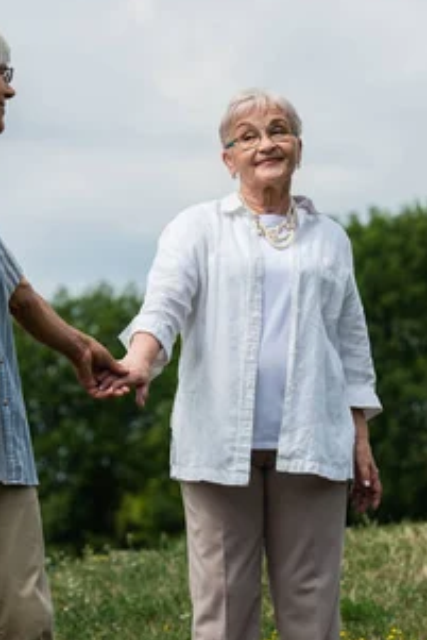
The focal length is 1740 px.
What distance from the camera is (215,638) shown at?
20.8 ft

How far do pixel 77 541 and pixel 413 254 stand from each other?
1240 centimetres

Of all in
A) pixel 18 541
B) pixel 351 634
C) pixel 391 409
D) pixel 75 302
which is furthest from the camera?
pixel 75 302

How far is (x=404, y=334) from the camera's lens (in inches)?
1618

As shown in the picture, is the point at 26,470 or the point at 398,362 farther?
the point at 398,362

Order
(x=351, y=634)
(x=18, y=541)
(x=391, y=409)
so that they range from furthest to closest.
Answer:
(x=391, y=409) → (x=351, y=634) → (x=18, y=541)

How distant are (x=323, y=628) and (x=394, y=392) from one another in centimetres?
3383

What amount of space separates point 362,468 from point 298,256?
0.87m

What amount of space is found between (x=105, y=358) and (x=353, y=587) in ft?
15.0

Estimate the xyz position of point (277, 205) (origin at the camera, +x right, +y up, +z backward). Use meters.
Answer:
(0.24, 0.42, -6.49)

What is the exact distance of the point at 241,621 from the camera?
20.9ft

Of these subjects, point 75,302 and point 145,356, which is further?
point 75,302

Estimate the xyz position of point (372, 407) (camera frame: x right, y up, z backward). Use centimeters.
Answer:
(60, -33, -657)

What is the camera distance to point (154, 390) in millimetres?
44065

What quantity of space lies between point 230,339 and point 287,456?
470 mm

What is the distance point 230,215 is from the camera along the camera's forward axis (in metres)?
6.46

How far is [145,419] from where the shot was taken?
46.9m

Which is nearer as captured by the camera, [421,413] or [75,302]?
[421,413]

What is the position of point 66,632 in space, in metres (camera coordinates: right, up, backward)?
(-0.88, -1.87, -10.35)

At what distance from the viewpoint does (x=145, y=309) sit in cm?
631

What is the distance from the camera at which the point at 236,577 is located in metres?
6.33

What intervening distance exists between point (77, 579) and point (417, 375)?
28.9 metres

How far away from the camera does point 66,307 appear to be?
48.0 m
